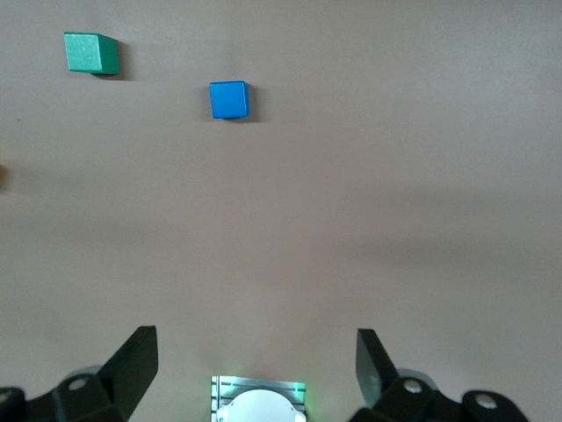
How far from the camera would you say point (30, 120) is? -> 547 mm
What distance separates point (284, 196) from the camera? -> 577 mm
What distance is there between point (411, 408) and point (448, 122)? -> 529 mm
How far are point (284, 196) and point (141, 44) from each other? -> 320 mm
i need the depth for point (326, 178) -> 566 mm
